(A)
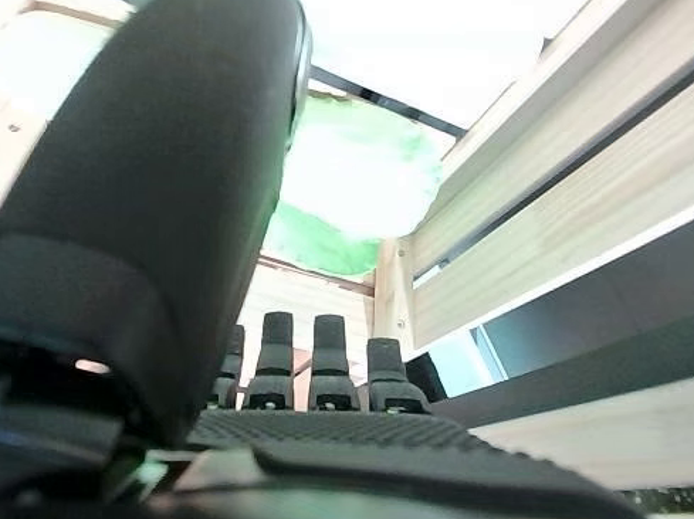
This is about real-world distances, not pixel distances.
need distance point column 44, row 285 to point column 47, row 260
Roughly 0.3 centimeters

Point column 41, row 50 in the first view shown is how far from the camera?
Roughly 25.7 centimeters

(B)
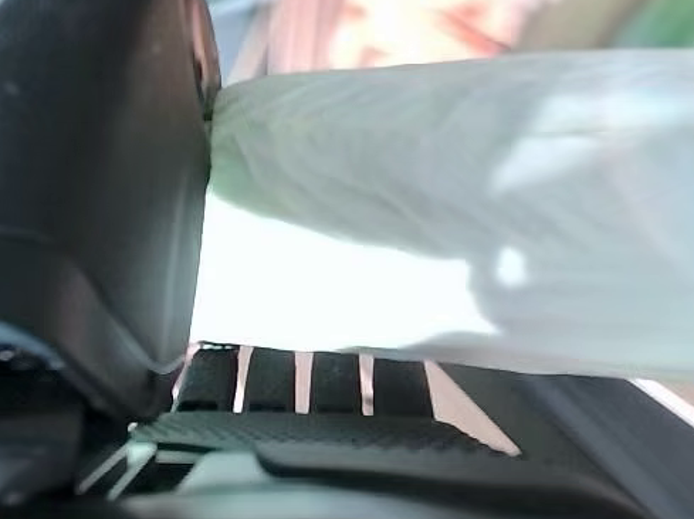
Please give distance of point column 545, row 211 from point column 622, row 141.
Roughly 2.0 centimeters

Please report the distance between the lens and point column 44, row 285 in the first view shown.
Roughly 4.7 centimeters

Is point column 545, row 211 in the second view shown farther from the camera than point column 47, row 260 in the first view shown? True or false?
True

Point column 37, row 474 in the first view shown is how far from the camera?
Roughly 4.5 centimeters

